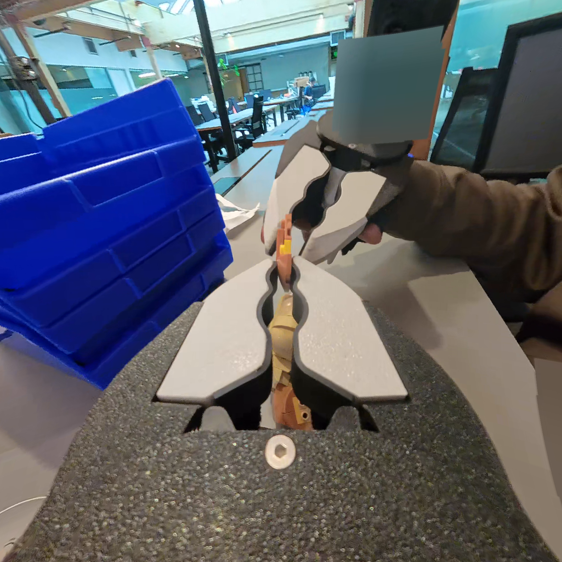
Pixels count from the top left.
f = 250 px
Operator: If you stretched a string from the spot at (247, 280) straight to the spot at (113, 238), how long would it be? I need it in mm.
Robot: 155 millimeters.
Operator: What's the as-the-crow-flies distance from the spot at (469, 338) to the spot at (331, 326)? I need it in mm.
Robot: 223 millimeters.
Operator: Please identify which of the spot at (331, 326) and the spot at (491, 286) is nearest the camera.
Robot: The spot at (331, 326).
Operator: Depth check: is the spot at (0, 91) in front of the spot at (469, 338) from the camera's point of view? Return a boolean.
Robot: False
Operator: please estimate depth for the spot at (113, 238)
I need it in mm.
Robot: 201 millimeters.
